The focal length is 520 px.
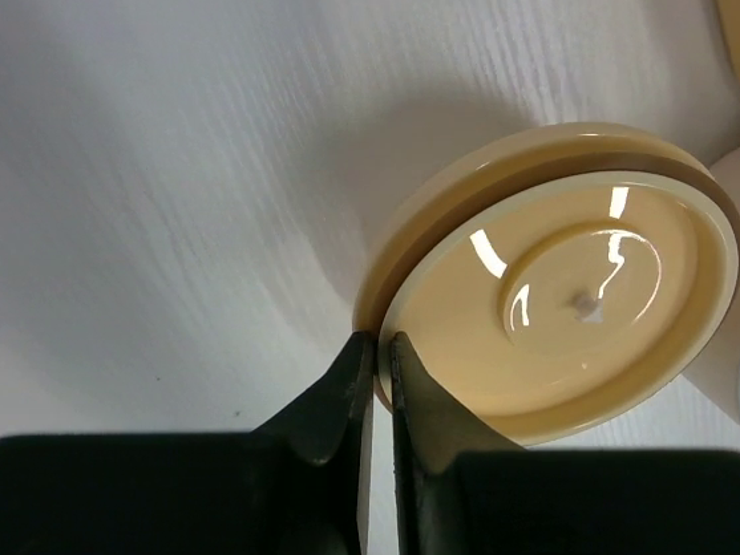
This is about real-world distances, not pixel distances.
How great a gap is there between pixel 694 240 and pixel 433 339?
7.7 cm

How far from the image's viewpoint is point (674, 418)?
26.5cm

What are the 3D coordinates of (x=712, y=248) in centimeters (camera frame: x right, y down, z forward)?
(9.4, -0.8, 14.0)

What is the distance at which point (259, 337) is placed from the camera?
0.640 ft

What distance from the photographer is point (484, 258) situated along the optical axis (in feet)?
0.442

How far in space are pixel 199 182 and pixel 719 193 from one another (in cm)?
14.7

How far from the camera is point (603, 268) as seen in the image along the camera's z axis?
0.141 metres

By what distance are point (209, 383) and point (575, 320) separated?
134 mm

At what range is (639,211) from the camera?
133mm

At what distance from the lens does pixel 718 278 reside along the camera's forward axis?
0.145 m

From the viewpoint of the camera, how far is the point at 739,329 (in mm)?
165

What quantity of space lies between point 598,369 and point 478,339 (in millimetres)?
49

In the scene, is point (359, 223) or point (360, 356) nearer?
point (360, 356)

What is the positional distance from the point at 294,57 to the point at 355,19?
21 millimetres

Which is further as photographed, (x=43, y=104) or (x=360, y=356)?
(x=43, y=104)

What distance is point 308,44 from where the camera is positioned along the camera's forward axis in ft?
0.500

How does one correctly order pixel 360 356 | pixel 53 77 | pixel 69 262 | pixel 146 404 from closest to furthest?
pixel 360 356 < pixel 53 77 < pixel 69 262 < pixel 146 404

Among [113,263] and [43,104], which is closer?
[43,104]

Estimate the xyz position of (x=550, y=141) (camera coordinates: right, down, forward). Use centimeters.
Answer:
(4.1, -3.1, 11.8)

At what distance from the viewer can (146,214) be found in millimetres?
166

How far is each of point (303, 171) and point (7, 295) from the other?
0.344ft

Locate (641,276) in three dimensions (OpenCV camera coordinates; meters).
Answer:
(0.077, 0.000, 0.146)

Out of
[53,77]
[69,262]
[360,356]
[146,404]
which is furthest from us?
[146,404]
